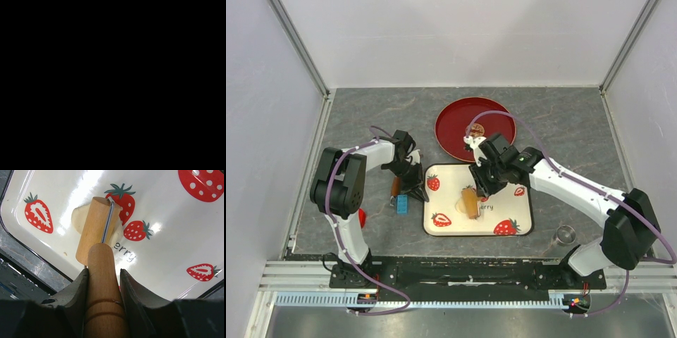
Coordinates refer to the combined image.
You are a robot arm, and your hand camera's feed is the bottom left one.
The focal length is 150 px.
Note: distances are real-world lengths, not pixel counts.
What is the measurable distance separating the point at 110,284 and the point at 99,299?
0.019m

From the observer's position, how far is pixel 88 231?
206 millimetres

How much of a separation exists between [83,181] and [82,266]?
0.139 metres

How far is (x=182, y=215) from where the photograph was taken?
0.707 feet

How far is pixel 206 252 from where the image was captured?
9.01 inches

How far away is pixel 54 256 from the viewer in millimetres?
272

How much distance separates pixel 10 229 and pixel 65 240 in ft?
0.320

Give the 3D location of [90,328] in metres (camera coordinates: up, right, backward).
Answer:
(-0.045, -0.013, -0.091)

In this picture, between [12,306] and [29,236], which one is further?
[29,236]

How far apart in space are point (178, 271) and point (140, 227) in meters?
0.095

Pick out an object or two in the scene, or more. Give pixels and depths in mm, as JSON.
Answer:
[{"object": "wooden roller", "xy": [95, 229], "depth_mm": 203}, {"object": "dough", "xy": [79, 213], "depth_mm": 236}, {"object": "strawberry tray", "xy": [184, 240], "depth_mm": 228}]

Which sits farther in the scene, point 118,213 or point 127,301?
point 118,213

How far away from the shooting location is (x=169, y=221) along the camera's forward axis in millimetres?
222

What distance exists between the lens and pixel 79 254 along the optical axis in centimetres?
22.1

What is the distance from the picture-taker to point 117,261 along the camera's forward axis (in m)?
0.259

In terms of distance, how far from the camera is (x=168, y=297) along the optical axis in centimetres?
26.7

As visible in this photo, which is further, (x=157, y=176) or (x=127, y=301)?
(x=157, y=176)

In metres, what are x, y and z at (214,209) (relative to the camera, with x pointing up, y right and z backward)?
(0.060, 0.138, -0.207)
